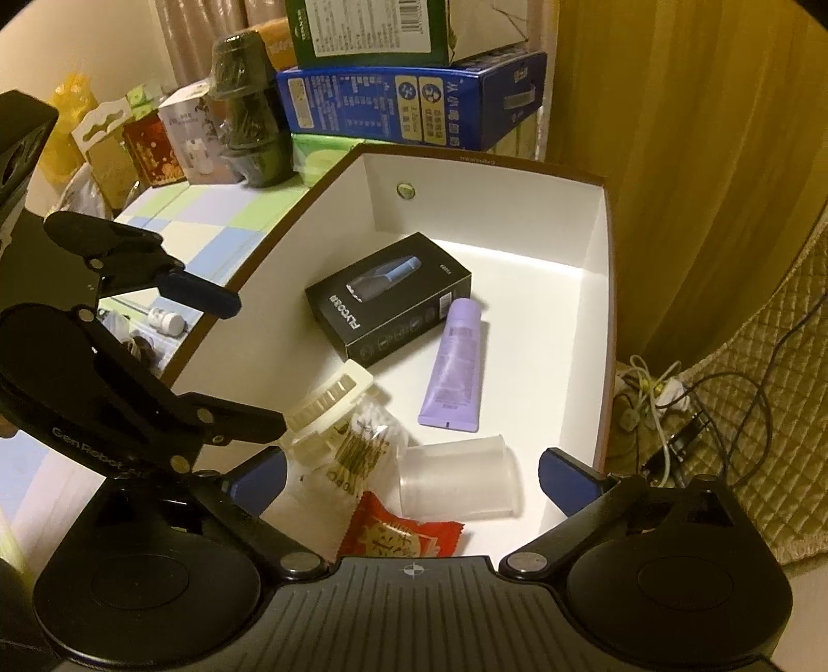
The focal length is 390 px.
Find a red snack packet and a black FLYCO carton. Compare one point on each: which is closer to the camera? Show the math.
Red snack packet: pixel (401, 535), depth: about 22.5 cm
Black FLYCO carton: pixel (388, 294), depth: about 32.1 cm
Comparison: 22.5 < 32.1
Closer to the camera: red snack packet
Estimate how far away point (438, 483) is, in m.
0.254
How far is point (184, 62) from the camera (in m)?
1.280
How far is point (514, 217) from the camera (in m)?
0.363
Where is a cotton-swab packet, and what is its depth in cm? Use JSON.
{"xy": [361, 444], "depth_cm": 25.6}
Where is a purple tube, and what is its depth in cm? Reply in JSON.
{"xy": [458, 372], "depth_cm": 30.7}
